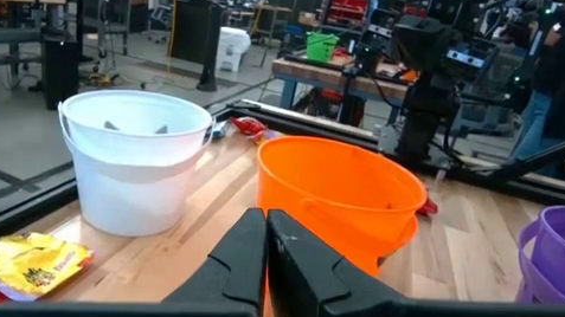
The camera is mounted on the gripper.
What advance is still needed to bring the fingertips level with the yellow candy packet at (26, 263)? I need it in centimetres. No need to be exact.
16 cm.
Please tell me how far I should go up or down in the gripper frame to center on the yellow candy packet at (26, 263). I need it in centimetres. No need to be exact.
13 cm down.
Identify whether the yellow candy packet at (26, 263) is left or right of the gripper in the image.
Left.
